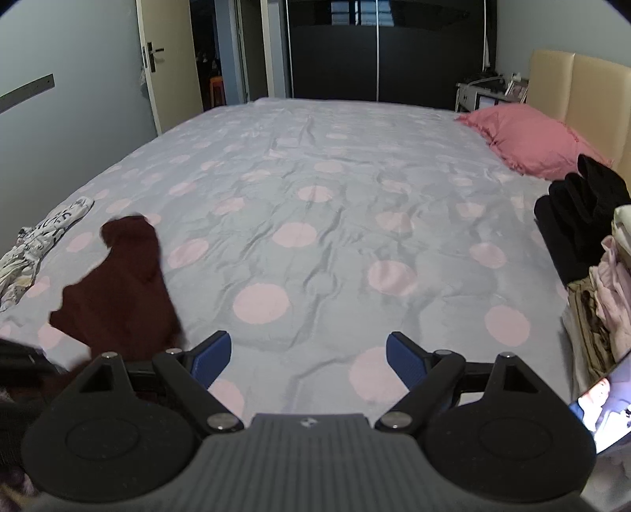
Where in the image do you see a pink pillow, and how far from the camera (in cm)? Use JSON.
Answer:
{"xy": [528, 138], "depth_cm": 73.9}

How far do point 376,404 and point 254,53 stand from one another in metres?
4.32

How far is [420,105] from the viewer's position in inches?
82.38

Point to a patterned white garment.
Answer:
(35,244)

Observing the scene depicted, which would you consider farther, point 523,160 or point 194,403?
point 523,160

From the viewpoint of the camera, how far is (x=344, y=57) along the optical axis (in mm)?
2010

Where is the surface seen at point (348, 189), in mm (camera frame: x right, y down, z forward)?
(81, -162, 610)

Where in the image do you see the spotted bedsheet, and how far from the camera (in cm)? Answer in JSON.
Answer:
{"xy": [315, 204], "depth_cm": 56.4}

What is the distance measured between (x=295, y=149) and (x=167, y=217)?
441 millimetres

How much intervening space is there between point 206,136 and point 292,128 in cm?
34.6

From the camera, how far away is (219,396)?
284 mm

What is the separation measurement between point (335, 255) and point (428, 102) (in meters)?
2.30

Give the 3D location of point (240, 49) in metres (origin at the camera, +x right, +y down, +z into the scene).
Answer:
(-0.898, -2.799, 2.991)

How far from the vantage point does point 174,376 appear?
74 millimetres

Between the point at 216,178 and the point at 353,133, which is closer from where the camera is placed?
the point at 216,178

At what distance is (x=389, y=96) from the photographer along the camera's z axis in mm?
2134

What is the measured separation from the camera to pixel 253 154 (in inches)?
31.93

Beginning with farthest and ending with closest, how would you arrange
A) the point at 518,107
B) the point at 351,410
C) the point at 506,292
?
the point at 518,107, the point at 506,292, the point at 351,410

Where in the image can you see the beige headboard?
(583,90)

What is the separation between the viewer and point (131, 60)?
1.49 m

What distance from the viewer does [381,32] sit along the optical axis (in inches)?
70.42
